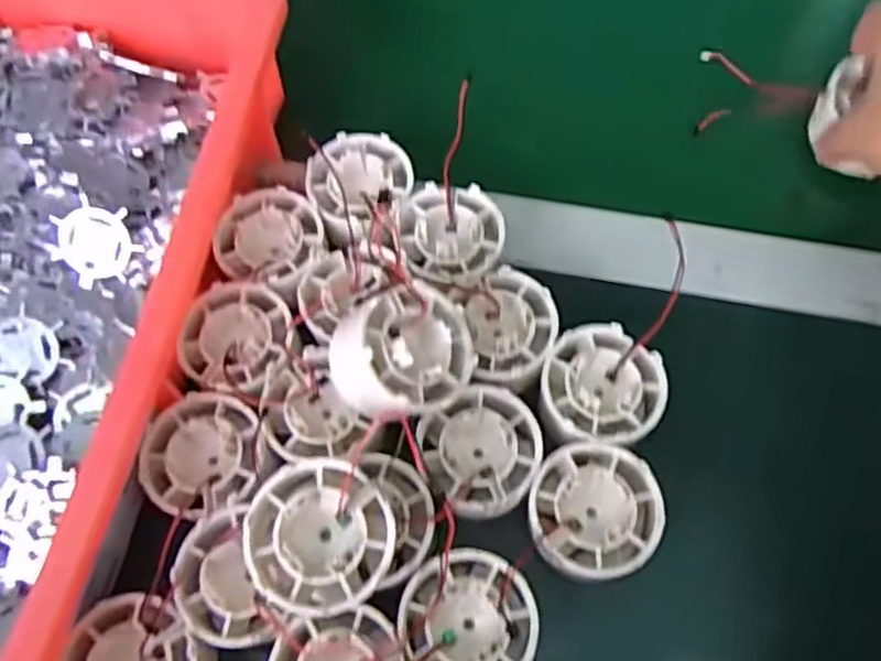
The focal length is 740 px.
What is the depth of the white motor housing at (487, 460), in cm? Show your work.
Opposite edges: (479, 384), (479, 520)
True span: about 5.7 cm
Span in pixels = 520 - 384 = 136 px
Depth = focal length * true span / span in pixels = 740 * 5.7 / 136 = 31.0 cm
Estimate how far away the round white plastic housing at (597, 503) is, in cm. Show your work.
Opposite edges: (596, 442), (596, 582)
True span: about 5.7 cm
Span in pixels = 582 - 442 = 140 px
Depth = focal length * true span / span in pixels = 740 * 5.7 / 140 = 30.1 cm
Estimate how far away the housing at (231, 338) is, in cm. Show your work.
Opposite edges: (177, 345), (300, 345)
True span: about 5.6 cm
Span in pixels = 300 - 177 = 123 px
Depth = focal length * true span / span in pixels = 740 * 5.6 / 123 = 33.7 cm
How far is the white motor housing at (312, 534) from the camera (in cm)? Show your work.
Opposite edges: (317, 457), (317, 617)
True span: about 5.7 cm
Span in pixels = 617 - 457 = 160 px
Depth = focal length * true span / span in pixels = 740 * 5.7 / 160 = 26.4 cm
